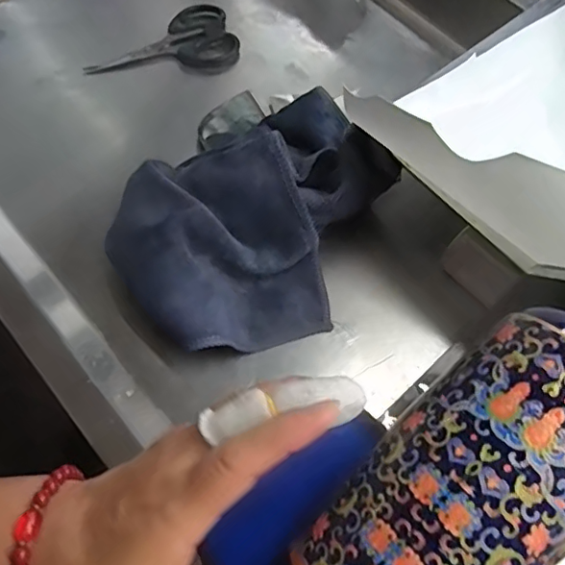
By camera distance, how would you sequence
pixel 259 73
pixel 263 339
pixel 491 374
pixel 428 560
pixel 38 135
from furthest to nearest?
pixel 38 135 > pixel 259 73 > pixel 263 339 > pixel 491 374 > pixel 428 560

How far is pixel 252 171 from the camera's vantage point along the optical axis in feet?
1.155

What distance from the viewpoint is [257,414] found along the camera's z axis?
23.0 centimetres

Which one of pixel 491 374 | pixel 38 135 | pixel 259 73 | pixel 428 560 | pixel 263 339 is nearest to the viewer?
pixel 428 560

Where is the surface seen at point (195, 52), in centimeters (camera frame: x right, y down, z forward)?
(-7.7, -20.3, 47.5)

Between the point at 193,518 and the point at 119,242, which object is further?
the point at 119,242

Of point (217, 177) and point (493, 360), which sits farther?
point (217, 177)

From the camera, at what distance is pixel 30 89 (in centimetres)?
64.6

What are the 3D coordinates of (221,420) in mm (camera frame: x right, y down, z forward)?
(-27, 60, 236)

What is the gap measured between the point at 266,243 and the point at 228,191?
0.043 meters

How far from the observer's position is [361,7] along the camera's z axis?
51.7 cm

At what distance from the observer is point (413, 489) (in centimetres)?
21.3

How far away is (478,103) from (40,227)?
2.163 feet

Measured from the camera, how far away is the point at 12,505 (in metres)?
0.269

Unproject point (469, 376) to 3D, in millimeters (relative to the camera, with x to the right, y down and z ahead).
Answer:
(80, 40, 232)

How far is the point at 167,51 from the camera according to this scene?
0.477 m

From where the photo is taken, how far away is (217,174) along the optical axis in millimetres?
366

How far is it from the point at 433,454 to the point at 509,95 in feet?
0.946

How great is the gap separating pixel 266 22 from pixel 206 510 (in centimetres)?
43.5

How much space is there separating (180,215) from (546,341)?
0.752ft

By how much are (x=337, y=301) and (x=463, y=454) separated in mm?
174

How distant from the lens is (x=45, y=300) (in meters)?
0.875

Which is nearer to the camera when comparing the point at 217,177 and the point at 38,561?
the point at 38,561
